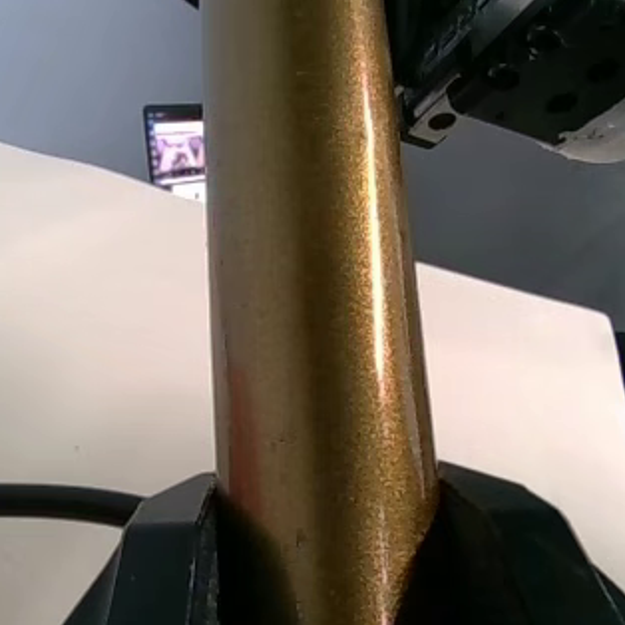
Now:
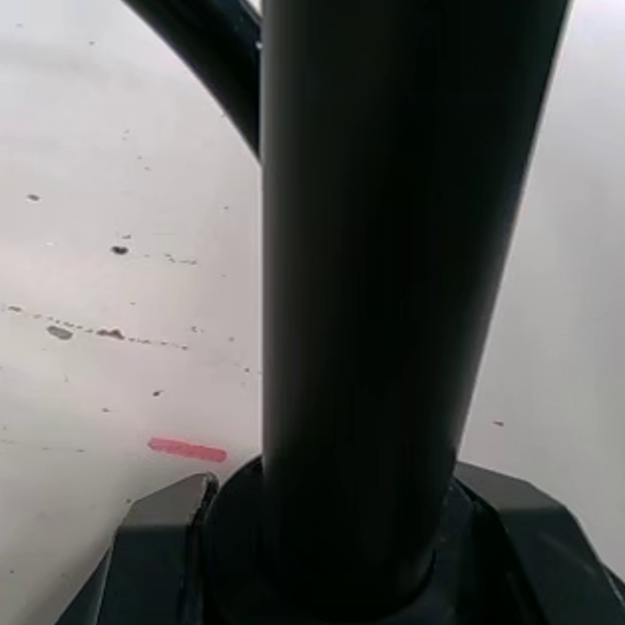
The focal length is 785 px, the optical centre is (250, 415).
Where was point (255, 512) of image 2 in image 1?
on the gripper
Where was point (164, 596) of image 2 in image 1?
on the gripper
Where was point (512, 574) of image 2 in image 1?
on the gripper
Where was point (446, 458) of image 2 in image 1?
on the gripper
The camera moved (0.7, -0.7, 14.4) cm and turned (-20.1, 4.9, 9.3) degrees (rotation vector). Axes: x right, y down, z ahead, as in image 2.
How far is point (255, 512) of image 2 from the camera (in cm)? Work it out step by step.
Match in image 1: it moves with the camera, so can't triangulate
Depth by eye ≈ 7.8 cm
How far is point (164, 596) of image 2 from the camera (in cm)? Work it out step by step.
Match in image 1: it moves with the camera, so can't triangulate
Depth by eye ≈ 6.7 cm
